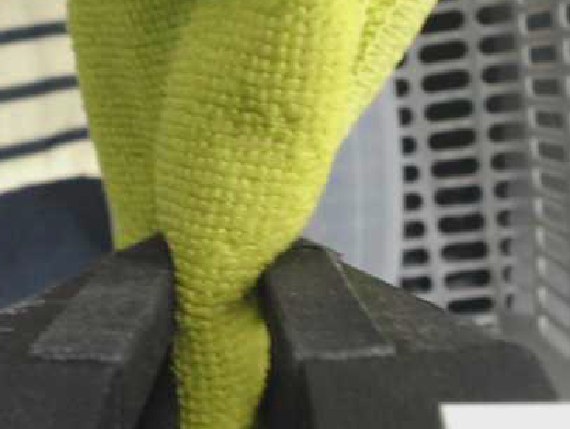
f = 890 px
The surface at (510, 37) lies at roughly 43.4 centimeters from the camera.
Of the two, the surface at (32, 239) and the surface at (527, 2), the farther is the surface at (527, 2).
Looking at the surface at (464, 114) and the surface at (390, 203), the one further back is the surface at (464, 114).
